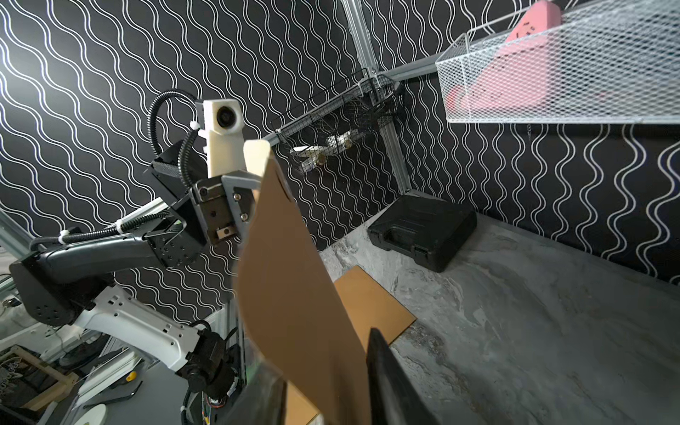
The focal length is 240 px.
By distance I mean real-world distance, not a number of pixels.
(1) What's the spatial distance between the spot at pixel [449, 224] and the spot at pixel [400, 75]?
Solution: Roughly 15.9 inches.
(2) How far is the black case @ [423, 232] away from the spot at pixel [384, 83]?
Solution: Around 17.4 inches, point to point.
(3) Which is nearer to the camera, would you say: the spot at pixel [384, 83] or the black case @ [423, 232]?
Solution: The nearer one is the black case @ [423, 232].
(4) Quick one: depth of the spot at pixel [608, 389]?
Solution: Depth: 12.6 inches.
(5) Which is closest to the camera between the spot at pixel [52, 340] and the spot at pixel [449, 224]?
Solution: The spot at pixel [449, 224], I think.
(6) Please tell me the depth of the spot at pixel [400, 75] as seen from the camera.
Solution: It's 26.4 inches away.
(7) What's the distance to the spot at pixel [165, 122] from the camera position?
Solution: Its depth is about 24.4 inches.
(8) What's the depth to the spot at pixel [69, 366]?
Solution: Roughly 47.0 inches.
